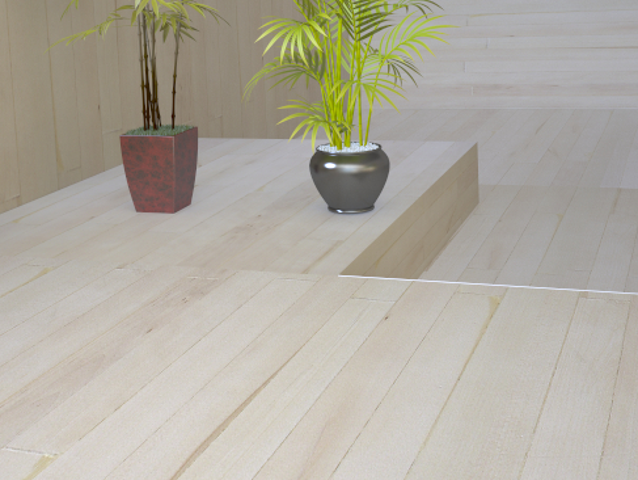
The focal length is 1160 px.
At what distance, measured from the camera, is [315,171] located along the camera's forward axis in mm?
3713

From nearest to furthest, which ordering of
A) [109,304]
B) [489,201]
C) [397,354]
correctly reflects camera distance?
[397,354] → [109,304] → [489,201]

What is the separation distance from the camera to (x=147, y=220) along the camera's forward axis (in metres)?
3.76

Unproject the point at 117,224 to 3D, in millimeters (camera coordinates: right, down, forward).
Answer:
(-649, -46, 3719)

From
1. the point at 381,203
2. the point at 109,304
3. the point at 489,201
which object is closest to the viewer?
the point at 109,304

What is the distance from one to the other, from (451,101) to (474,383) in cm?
565

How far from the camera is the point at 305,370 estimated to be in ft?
7.94

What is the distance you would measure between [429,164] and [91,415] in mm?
2544

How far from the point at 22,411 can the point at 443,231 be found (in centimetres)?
238

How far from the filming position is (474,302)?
2.83 meters

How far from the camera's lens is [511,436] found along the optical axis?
6.87ft

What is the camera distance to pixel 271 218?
3.74 metres

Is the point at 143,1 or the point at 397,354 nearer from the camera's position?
the point at 397,354

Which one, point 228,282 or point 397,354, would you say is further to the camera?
point 228,282

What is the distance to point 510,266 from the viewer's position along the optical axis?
4085 mm

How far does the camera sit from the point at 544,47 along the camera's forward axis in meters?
7.56

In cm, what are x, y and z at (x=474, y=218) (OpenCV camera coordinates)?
(62, -9, 479)

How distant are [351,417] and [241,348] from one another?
45 centimetres

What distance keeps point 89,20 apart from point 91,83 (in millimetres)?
249

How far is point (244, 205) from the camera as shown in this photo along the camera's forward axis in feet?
12.9

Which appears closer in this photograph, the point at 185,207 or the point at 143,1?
the point at 143,1

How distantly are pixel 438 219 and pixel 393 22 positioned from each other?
380cm

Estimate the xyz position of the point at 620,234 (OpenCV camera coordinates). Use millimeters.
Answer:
(1114, -31, 4472)
